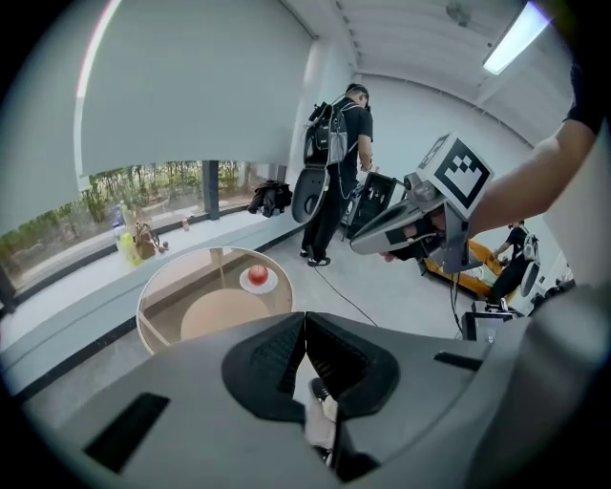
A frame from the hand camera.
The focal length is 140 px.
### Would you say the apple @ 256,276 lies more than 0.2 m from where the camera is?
yes

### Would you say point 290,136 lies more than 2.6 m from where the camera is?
no

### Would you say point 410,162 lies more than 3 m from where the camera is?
no

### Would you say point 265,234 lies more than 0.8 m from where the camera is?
yes

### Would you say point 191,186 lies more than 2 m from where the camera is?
no

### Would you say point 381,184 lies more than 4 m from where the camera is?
no

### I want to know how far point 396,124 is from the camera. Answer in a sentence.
Point 396,124 has a depth from the camera of 1.73 m.

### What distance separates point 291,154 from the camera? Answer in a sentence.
Point 291,154 lies at roughly 1.65 m from the camera.

